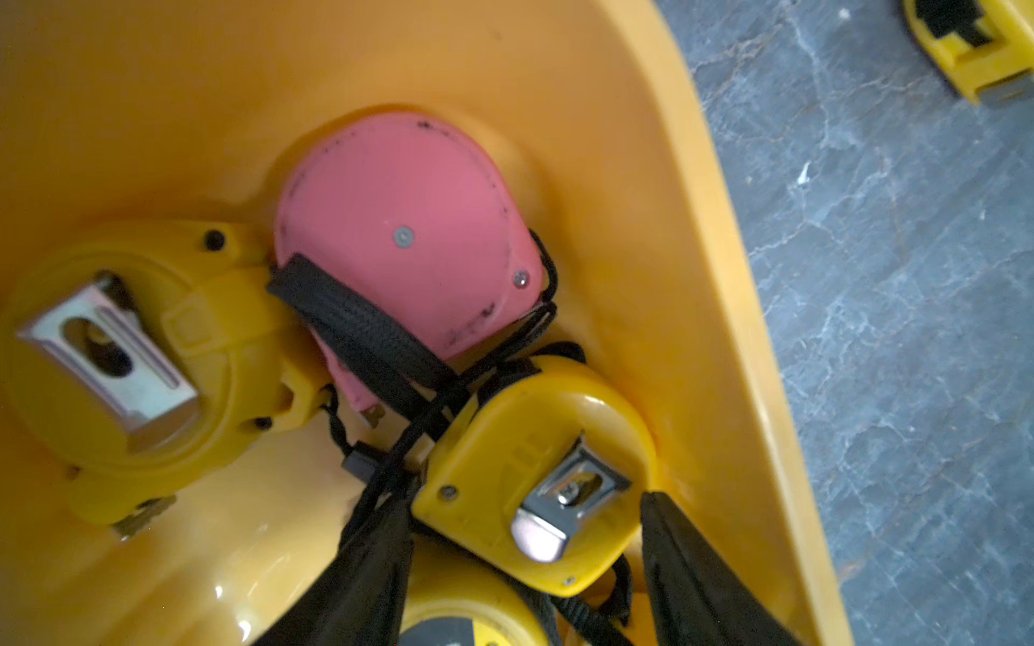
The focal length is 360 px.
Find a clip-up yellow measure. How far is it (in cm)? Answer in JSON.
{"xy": [543, 458], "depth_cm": 9.0}
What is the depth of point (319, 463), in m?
0.110
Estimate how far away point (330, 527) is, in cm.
11.2
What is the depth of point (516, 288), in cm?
9.0
